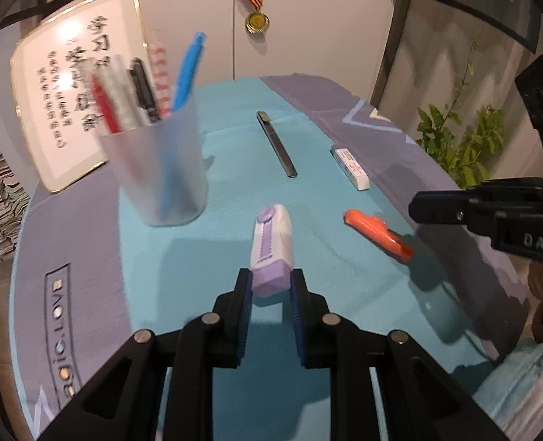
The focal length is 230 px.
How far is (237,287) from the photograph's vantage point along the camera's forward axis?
101 mm

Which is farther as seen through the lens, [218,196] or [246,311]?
[218,196]

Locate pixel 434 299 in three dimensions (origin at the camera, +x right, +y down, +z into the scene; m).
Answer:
(0.137, 0.067, 0.144)

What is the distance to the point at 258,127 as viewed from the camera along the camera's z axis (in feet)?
0.875

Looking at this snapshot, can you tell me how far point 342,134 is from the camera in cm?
27.2

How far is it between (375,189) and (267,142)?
5.19 inches

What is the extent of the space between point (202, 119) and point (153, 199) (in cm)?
18.2

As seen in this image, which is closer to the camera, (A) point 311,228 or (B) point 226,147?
(A) point 311,228

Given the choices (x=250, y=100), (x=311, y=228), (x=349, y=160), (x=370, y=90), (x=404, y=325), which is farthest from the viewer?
(x=370, y=90)

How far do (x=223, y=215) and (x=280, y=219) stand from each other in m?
0.060

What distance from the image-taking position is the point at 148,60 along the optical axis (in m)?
0.117

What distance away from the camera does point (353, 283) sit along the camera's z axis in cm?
15.4

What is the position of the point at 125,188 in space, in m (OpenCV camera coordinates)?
(-0.101, -0.022, 0.132)

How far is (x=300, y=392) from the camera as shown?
0.107 meters

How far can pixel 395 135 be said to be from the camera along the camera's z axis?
289 mm

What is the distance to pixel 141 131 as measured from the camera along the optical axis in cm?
9.9

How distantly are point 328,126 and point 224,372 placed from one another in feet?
0.974

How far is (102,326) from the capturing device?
118 mm

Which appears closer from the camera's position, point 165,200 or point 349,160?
point 165,200

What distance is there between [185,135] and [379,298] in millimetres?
174

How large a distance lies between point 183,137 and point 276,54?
22.60 inches

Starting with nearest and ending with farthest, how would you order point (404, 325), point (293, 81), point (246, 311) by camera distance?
point (246, 311) < point (404, 325) < point (293, 81)

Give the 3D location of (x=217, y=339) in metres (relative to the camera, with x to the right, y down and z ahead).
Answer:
(-0.019, 0.043, 0.071)
